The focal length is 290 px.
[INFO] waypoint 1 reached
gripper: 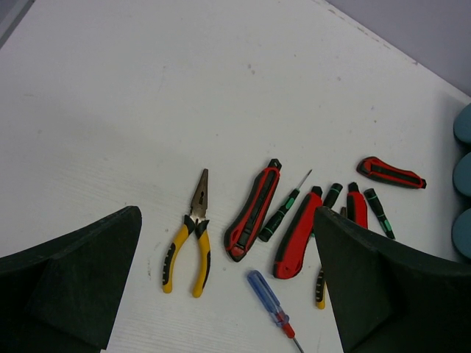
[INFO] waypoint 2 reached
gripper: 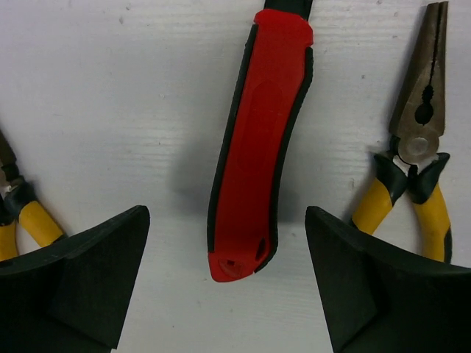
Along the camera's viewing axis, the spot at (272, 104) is 13 centimetres out.
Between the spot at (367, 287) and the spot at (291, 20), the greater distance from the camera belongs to the spot at (291, 20).
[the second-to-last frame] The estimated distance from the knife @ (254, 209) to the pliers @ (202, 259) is 9 centimetres.
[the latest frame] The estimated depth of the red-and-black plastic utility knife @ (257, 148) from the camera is 13 centimetres.
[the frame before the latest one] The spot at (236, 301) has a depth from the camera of 38 centimetres.
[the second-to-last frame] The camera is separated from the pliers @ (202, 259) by 36 centimetres.
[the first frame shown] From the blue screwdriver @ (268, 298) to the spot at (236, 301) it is 4 centimetres.
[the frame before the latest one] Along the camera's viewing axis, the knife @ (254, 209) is 39 centimetres out.
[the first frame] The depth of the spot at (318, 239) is 14 centimetres.
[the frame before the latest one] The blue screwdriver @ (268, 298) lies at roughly 38 centimetres from the camera.
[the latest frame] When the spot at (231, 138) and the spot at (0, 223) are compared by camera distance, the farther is the spot at (0, 223).
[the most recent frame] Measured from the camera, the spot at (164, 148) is 16 centimetres away.
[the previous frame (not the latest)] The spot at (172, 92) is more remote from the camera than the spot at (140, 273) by 6 centimetres.
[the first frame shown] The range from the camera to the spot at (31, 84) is 34 centimetres.
